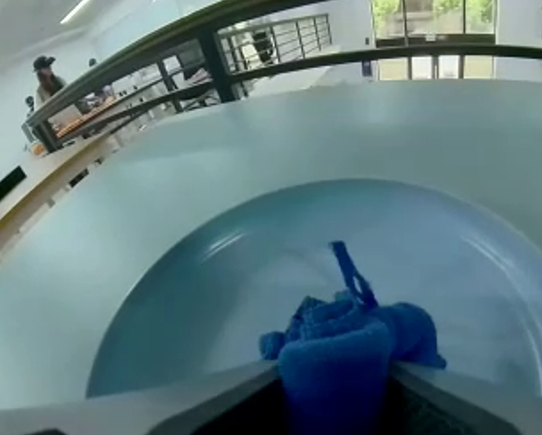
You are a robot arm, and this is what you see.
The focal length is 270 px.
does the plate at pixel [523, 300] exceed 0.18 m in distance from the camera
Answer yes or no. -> No.
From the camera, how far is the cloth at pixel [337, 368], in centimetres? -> About 7.7 cm.
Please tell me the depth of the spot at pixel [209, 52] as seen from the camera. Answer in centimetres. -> About 80.8 cm.
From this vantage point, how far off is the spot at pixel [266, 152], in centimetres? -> About 36.0 cm.
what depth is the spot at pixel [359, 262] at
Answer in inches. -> About 6.7 in.
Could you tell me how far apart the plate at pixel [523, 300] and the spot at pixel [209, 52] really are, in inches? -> About 38.3 in.
